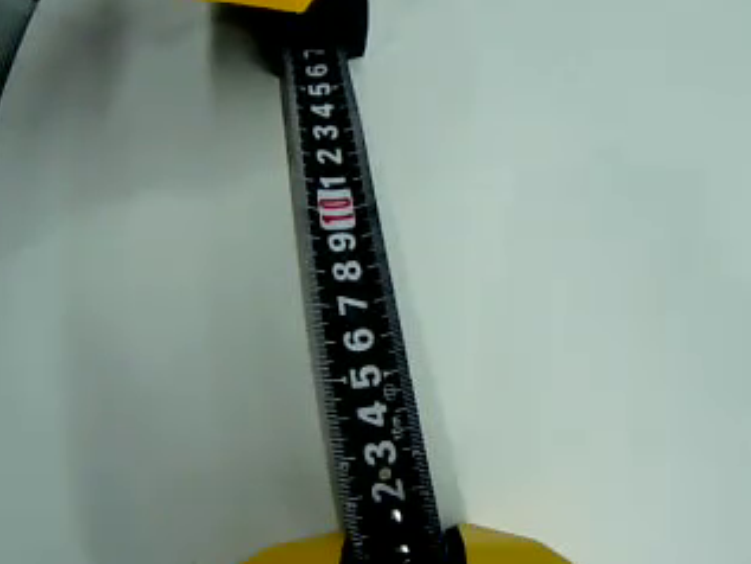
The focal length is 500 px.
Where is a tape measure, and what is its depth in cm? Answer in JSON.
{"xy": [387, 503], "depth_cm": 11.2}
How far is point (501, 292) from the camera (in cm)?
14.6
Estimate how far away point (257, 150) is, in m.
0.17
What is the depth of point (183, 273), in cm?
15.2
